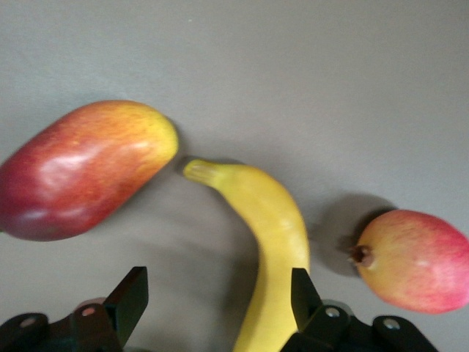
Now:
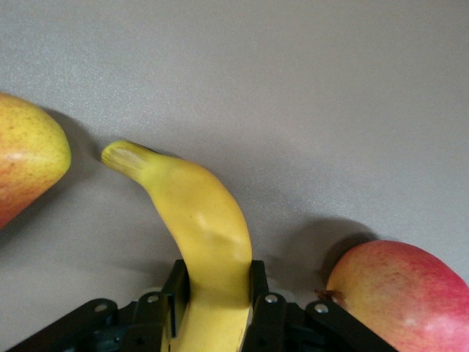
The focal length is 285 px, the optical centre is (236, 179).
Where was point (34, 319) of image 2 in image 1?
[142, 264]
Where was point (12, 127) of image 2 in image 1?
[151, 124]
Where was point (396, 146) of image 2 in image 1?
[413, 136]
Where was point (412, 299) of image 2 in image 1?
[423, 246]
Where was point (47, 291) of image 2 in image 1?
[151, 244]
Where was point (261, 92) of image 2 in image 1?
[305, 96]
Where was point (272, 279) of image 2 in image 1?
[313, 241]
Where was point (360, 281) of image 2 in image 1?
[383, 236]
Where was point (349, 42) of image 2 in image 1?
[372, 56]
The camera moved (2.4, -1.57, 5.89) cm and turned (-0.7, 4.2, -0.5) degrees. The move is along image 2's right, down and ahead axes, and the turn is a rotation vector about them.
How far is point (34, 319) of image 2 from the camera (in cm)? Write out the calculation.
Same point in image 1: (142, 264)
Lens distortion: small
Corrected for the turn = (142, 264) rotated by (0.7, -4.2, 0.5) degrees = (118, 262)
Parallax in x = 118 - 34 = 84 px
Pixels from centre = 118 - 236 = -118 px
Depth = (focal length * move right - pixels from centre * move ahead) / parallax = (285 * 2.4 - (-118) * 5.89) / 84 = (684 - (-695.02)) / 84 = 1379.02 / 84 = 16.4 cm
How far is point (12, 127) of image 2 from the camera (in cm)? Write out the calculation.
Same point in image 1: (151, 124)
Lens distortion: small
Corrected for the turn = (151, 124) rotated by (0.7, -4.2, 0.5) degrees = (128, 118)
Parallax in x = 128 - 12 = 116 px
Pixels from centre = 128 - 236 = -108 px
Depth = (focal length * move right - pixels from centre * move ahead) / parallax = (285 * 2.4 - (-108) * 5.89) / 116 = (684 - (-636.12)) / 116 = 1320.12 / 116 = 11.4 cm
